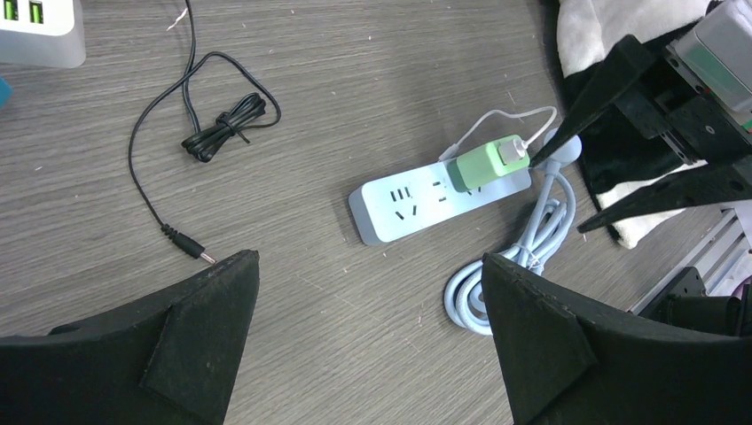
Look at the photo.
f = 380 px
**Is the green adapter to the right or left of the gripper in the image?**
Right

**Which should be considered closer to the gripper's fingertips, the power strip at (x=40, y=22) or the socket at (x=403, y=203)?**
The socket

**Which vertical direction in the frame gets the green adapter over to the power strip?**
Up

